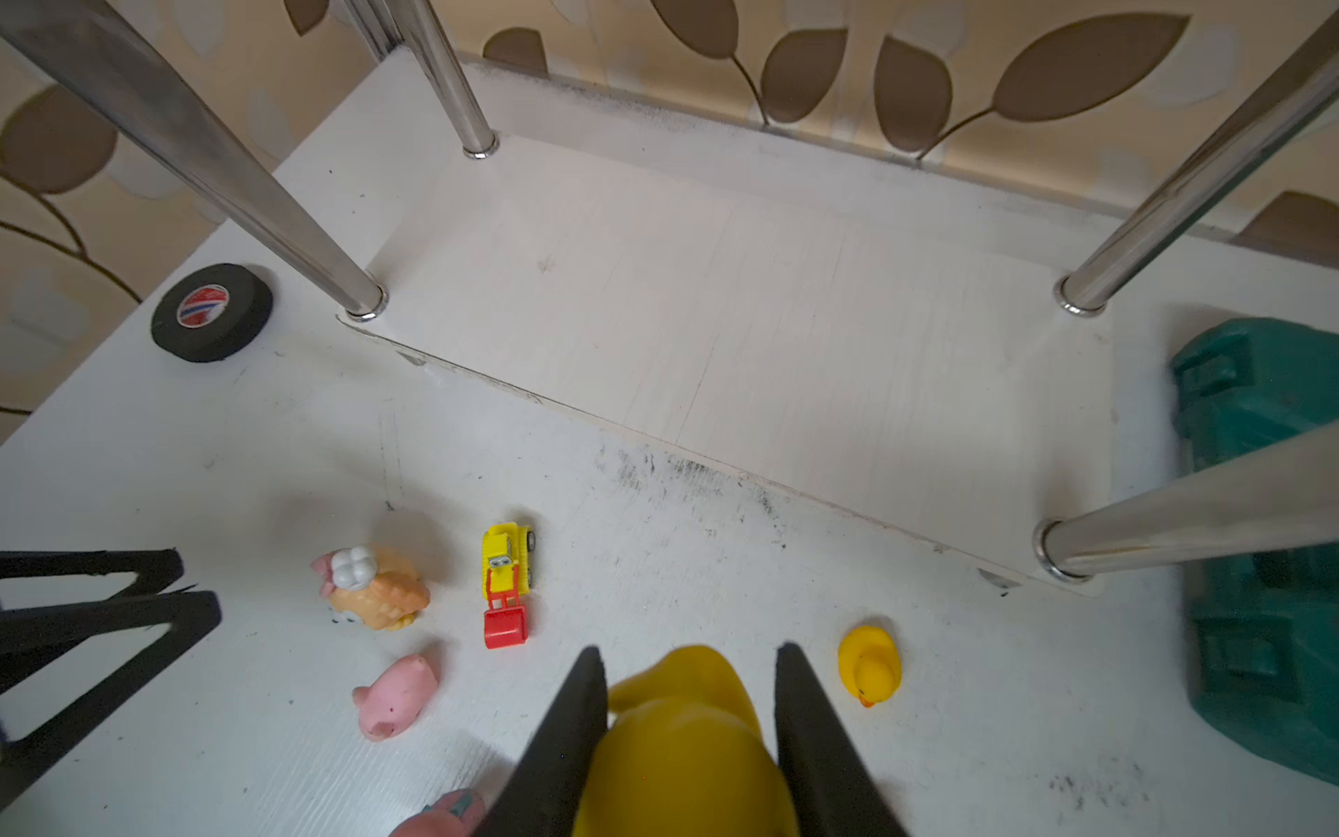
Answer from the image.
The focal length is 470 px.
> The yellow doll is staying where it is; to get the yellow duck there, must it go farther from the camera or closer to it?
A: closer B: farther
A
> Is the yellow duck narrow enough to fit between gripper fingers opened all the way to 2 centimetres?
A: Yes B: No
B
